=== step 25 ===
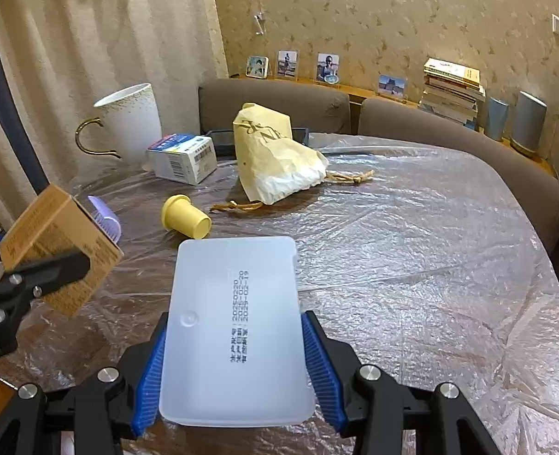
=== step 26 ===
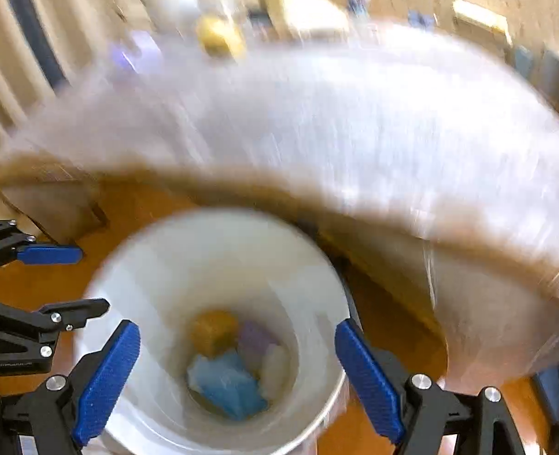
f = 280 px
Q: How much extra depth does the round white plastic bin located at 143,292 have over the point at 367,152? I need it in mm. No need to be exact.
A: 144 mm
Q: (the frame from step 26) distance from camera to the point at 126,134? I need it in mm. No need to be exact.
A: 183 mm
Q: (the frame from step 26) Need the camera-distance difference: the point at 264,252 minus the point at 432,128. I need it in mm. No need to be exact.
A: 152 mm
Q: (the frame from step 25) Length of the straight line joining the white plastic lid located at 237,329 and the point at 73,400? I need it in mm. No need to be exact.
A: 65 mm
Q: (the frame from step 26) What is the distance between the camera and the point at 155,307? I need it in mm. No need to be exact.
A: 307 mm
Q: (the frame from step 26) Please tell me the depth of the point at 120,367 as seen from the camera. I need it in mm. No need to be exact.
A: 81 mm
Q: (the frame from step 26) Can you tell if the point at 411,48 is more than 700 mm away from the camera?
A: nope
